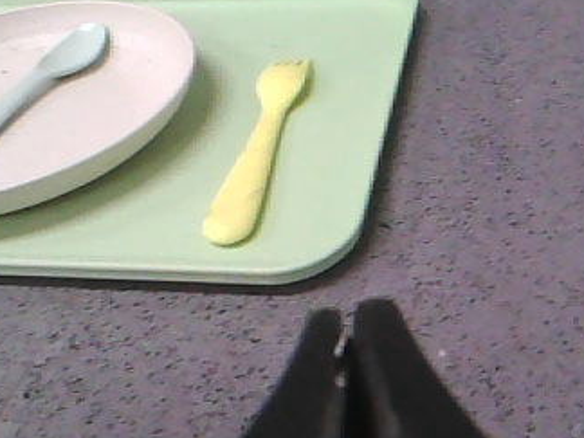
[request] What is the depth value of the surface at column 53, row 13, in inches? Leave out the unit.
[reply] 21.4
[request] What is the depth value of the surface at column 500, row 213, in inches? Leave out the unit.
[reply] 14.7
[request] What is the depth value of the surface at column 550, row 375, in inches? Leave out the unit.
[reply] 12.1
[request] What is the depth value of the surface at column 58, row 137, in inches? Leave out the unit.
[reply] 18.0
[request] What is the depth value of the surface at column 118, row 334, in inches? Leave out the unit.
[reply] 14.0
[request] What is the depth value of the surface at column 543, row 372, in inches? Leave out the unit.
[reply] 12.2
